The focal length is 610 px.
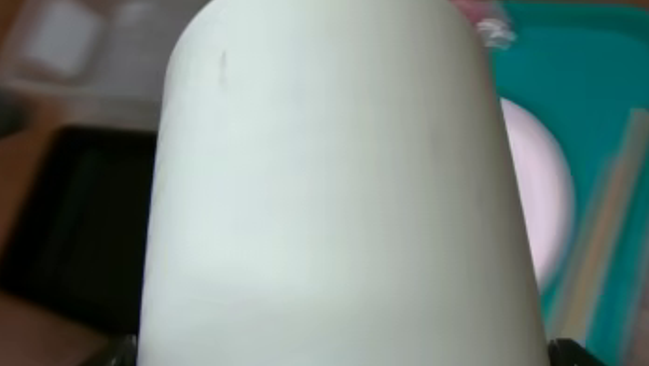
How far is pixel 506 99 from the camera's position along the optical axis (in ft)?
1.44

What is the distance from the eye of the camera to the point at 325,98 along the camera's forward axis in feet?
0.28

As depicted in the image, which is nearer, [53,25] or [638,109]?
[638,109]

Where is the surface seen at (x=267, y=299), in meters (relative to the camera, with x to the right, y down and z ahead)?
(-0.007, 0.014, 0.076)

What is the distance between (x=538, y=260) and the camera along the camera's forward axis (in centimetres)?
39.4

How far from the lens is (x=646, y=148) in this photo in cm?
39.1

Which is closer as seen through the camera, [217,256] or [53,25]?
[217,256]

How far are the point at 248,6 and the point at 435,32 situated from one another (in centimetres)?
3.1

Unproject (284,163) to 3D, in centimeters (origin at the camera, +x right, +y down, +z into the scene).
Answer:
(-0.5, -0.3, 8.3)

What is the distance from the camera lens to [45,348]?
61.9 cm

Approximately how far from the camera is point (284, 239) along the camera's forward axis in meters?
0.08

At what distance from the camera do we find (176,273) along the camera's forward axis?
0.279ft

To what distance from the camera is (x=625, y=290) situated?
14.42 inches

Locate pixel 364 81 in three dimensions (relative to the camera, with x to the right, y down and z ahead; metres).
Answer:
(0.006, -0.015, 0.088)

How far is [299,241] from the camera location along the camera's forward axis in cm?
7.8

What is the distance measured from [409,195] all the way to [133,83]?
67.4 cm

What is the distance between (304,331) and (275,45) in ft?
0.14

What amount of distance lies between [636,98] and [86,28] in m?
0.61

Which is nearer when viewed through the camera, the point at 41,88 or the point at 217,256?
the point at 217,256

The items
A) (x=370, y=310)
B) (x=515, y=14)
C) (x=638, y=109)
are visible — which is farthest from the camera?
(x=515, y=14)

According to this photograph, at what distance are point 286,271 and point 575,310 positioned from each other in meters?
0.35

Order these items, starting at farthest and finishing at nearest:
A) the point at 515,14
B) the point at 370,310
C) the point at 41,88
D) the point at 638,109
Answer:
the point at 41,88, the point at 515,14, the point at 638,109, the point at 370,310

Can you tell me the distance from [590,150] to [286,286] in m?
0.39
